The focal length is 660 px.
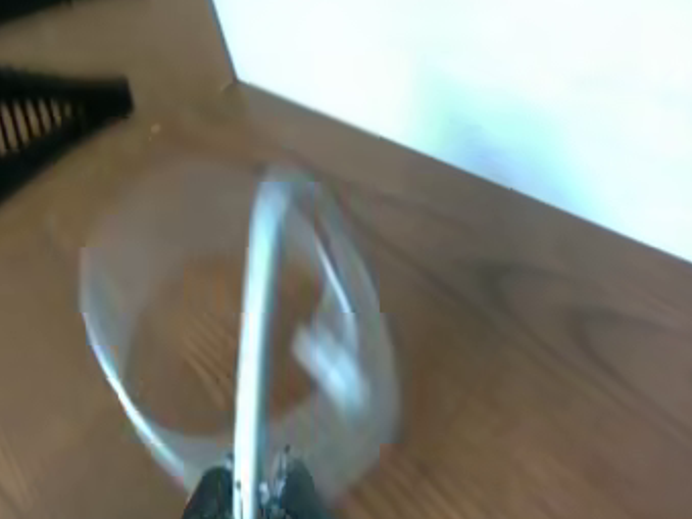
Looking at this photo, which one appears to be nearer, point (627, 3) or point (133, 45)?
point (627, 3)

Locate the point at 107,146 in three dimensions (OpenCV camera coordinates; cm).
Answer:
(-32.5, -15.5, 87.1)

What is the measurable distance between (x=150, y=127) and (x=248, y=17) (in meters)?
0.199

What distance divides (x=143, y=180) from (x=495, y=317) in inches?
18.87

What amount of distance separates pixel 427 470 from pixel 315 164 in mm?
404

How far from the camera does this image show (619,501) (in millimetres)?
451

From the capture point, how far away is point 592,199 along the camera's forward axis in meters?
0.618

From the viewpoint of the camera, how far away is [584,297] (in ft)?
1.886

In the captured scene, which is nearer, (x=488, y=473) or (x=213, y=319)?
(x=488, y=473)

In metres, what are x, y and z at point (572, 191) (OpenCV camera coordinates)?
(0.198, -0.060, 0.631)

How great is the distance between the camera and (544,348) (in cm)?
54.4

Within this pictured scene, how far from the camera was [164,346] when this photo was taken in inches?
24.18

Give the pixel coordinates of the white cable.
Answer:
(254, 309)

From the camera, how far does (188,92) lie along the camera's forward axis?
0.915 metres

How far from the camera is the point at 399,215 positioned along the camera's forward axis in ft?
2.262

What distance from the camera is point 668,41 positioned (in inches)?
19.09

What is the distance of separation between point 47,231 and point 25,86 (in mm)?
596

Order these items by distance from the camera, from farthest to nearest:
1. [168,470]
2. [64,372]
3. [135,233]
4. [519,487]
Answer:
[135,233]
[64,372]
[168,470]
[519,487]
